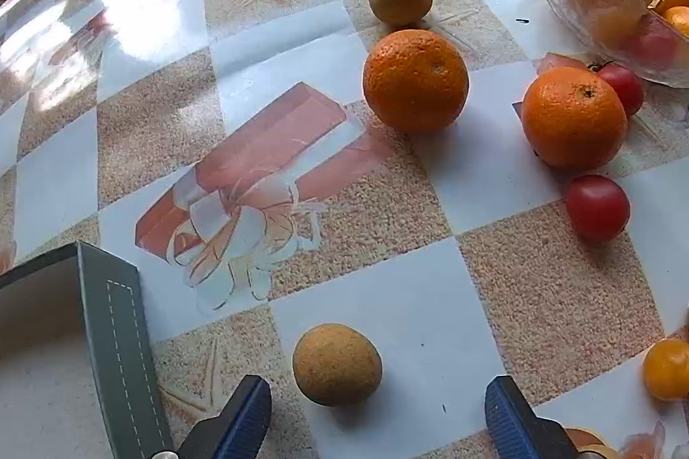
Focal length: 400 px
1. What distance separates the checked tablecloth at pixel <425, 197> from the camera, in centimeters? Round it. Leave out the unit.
14
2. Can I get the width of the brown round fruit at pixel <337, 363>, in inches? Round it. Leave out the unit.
1
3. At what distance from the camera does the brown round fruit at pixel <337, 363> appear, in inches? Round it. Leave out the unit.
4
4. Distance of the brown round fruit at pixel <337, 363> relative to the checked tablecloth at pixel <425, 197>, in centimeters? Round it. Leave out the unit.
6
